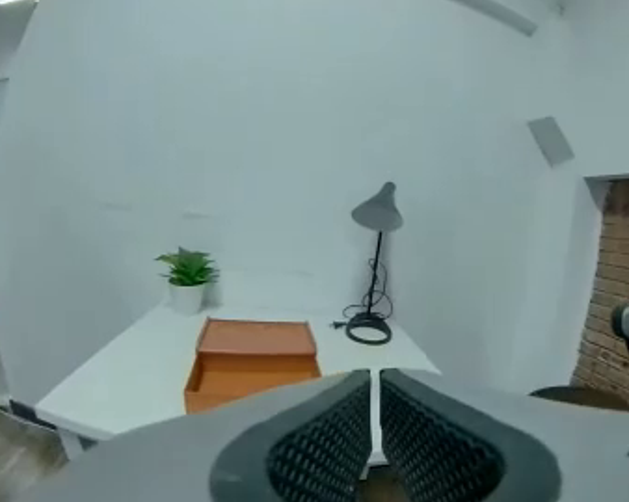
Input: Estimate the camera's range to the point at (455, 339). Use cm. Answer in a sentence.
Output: The point at (455, 339) sits 105.3 centimetres from the camera.
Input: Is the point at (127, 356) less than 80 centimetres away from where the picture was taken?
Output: Yep
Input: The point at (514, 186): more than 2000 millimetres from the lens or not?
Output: Nope
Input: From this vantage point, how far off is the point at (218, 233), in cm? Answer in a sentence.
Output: The camera sees the point at (218, 233) at a depth of 94.8 centimetres.
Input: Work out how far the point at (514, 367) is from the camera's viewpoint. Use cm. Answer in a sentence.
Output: The estimated depth of the point at (514, 367) from the camera is 109.3 centimetres.
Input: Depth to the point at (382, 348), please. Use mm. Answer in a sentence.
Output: From the lens, the point at (382, 348) is about 772 millimetres away.
